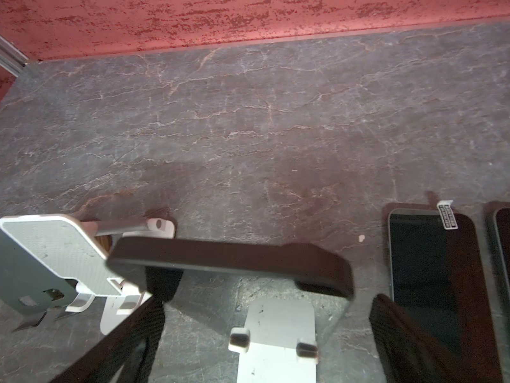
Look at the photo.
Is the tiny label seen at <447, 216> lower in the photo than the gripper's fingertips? no
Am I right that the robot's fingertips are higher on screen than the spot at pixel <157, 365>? yes
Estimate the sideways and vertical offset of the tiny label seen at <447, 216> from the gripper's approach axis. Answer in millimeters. 171 mm to the right / 25 mm down
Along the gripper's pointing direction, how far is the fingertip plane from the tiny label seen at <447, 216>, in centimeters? 10.2 cm
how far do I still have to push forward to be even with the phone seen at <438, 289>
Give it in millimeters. 62 mm
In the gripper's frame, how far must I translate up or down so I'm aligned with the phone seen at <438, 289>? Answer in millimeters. 67 mm down
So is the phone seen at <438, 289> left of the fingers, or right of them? right
